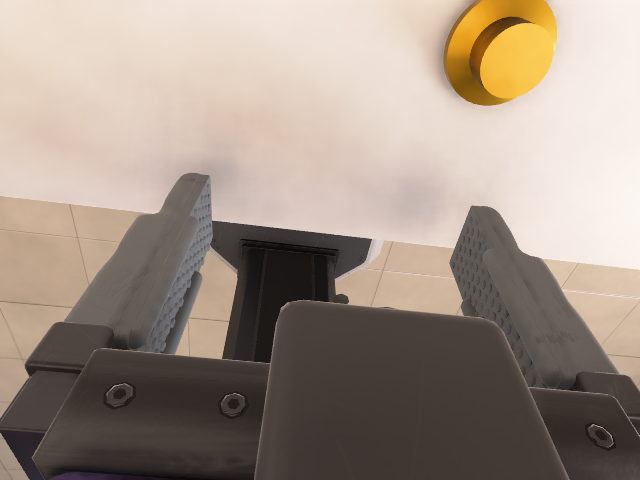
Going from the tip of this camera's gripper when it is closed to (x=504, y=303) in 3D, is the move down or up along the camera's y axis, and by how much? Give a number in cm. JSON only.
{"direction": "down", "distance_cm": 2.5}

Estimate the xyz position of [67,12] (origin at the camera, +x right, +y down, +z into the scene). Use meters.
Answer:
(-0.080, -0.072, 0.132)

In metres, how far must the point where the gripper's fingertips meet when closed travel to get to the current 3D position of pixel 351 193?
0.022

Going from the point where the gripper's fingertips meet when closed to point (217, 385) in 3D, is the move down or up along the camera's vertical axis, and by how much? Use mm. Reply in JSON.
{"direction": "down", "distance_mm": 31}

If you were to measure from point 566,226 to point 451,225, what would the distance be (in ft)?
0.174

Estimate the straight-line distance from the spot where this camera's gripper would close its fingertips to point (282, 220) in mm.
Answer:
34

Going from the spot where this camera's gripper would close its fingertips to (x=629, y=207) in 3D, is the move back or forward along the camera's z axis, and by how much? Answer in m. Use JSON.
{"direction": "forward", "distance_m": 0.025}

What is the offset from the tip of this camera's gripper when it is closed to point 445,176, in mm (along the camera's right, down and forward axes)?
(45, -19, 13)

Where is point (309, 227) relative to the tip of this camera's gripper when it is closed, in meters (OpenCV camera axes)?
(-0.011, 0.001, 0.027)

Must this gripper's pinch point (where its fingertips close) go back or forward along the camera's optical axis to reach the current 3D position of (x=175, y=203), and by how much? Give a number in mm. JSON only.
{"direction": "back", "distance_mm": 29}

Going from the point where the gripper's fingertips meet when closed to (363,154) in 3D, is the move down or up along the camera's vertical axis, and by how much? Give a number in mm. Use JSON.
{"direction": "up", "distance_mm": 27}

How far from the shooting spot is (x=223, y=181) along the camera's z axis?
0.170 metres

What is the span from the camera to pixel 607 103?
0.506 ft

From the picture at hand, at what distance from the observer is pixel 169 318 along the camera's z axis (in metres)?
0.116

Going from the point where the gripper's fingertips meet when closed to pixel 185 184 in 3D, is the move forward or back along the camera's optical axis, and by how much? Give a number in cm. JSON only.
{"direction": "back", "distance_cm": 2.0}

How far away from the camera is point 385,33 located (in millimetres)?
138

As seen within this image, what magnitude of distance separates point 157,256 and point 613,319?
6.312 feet

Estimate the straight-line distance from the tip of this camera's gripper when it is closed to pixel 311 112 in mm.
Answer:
42

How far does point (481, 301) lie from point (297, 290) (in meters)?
0.791

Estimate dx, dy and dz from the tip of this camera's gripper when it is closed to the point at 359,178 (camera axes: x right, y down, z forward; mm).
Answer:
(10, -18, 13)
